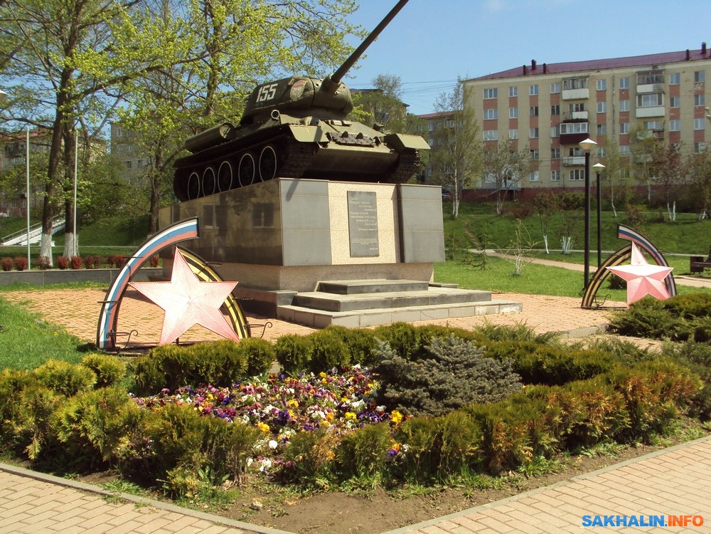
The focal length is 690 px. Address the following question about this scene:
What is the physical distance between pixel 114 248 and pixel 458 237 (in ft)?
65.3

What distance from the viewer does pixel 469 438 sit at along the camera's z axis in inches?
168

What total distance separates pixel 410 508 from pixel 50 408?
264cm

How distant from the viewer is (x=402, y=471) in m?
4.32

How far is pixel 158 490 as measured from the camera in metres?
4.13

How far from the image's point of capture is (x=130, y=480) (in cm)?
433

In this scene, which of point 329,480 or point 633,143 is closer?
point 329,480

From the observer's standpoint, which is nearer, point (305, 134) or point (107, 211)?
point (305, 134)

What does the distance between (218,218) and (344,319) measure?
5.34 meters

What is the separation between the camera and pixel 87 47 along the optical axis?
81.1 ft

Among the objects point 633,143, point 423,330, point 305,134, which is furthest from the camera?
point 633,143

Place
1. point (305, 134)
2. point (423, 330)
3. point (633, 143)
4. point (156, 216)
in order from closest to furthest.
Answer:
point (423, 330) < point (305, 134) < point (156, 216) < point (633, 143)

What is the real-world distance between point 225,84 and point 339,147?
1264 centimetres

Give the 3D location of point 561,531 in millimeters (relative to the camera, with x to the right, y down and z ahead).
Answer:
(1042, 1338, 3516)

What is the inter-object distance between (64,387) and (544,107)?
5773 cm

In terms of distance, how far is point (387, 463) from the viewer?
14.3ft

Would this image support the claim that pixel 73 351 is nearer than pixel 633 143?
Yes

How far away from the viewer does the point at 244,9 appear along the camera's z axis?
24.1 m

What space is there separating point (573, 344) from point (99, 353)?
5.23m

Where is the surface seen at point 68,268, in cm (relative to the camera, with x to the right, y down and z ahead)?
(-831, 5, 2011)

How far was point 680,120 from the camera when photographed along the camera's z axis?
2224 inches

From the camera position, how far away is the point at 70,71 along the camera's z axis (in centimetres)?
2417

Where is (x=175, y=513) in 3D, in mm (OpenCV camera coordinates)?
(-976, 1339, 3773)
